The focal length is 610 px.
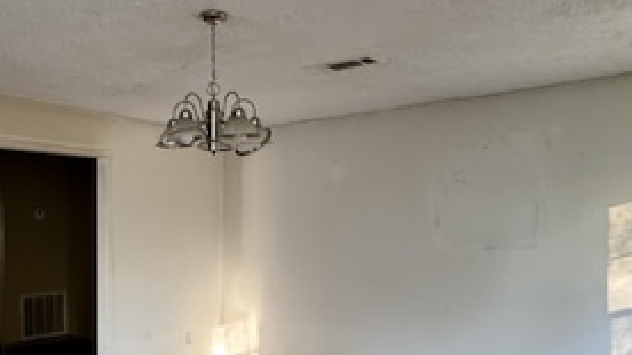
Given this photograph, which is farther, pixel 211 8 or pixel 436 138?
pixel 436 138

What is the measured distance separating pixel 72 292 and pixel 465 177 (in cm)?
508

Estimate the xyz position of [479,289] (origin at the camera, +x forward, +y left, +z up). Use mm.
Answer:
(5064, -1215, -899)

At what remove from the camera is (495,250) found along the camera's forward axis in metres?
5.02

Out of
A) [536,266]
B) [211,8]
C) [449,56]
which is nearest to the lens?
[211,8]

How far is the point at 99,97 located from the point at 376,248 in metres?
2.68

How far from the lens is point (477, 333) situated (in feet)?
16.5

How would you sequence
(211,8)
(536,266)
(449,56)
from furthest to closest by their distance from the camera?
(536,266) → (449,56) → (211,8)

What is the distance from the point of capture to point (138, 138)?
216 inches

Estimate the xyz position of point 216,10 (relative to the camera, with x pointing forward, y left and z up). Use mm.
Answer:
(2882, 480, 757)

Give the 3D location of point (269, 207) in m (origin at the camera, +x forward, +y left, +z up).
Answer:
(6.17, 0.51, -0.31)

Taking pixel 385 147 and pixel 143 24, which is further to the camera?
pixel 385 147

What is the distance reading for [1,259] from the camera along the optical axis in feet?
21.8

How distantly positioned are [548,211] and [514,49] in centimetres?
146

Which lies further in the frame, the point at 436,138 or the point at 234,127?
the point at 436,138

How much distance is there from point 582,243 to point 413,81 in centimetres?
163

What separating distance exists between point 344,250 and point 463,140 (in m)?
1.37

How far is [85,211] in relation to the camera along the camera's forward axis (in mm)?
7671

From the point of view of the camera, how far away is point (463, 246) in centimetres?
516

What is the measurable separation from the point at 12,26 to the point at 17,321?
16.9ft

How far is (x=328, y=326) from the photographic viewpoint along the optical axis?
5731 mm

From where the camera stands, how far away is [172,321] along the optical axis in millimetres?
5674

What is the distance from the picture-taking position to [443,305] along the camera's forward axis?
17.1 ft
